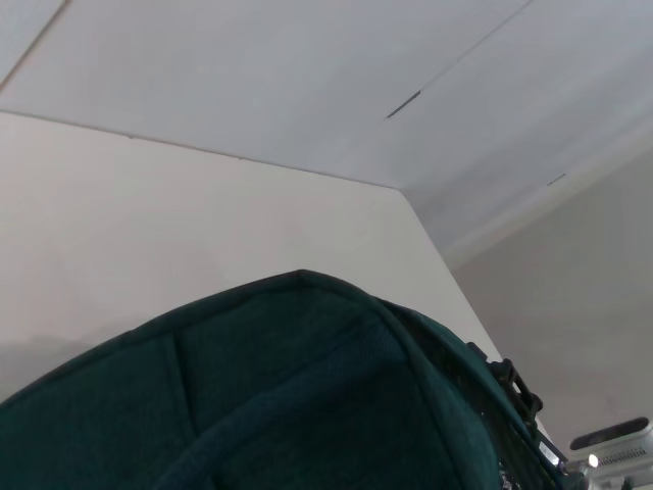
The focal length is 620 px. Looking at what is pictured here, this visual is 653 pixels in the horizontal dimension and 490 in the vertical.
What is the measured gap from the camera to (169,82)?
1.461ft

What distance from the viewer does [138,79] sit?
42.8 centimetres

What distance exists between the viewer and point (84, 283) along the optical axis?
1.212ft

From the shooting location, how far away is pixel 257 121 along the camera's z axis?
54.7 cm

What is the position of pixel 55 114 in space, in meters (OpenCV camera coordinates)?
(-0.178, -0.090, 0.422)

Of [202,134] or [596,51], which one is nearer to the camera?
[202,134]

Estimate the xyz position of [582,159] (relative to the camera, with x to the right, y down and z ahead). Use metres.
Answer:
(0.516, -0.174, 1.237)

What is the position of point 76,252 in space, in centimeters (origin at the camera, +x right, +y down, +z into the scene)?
(-14.7, 0.3, 37.7)

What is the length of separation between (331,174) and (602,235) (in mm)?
1104

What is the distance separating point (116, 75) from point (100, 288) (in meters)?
0.144

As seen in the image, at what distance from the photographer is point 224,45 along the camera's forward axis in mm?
437

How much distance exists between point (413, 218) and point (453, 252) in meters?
0.650

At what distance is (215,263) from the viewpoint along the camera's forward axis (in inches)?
18.80

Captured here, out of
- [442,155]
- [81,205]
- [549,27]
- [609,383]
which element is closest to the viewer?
[81,205]

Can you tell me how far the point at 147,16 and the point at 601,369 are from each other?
1539mm

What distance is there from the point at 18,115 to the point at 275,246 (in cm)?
23.4

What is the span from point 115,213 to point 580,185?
1316 millimetres

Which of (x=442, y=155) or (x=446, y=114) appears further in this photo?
(x=442, y=155)

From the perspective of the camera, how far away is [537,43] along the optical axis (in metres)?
0.660

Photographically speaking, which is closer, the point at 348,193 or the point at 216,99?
the point at 216,99

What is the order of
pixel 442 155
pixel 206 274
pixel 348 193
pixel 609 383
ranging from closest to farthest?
pixel 206 274 → pixel 348 193 → pixel 442 155 → pixel 609 383

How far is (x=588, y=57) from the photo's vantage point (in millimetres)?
759

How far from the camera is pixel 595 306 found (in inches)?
62.84
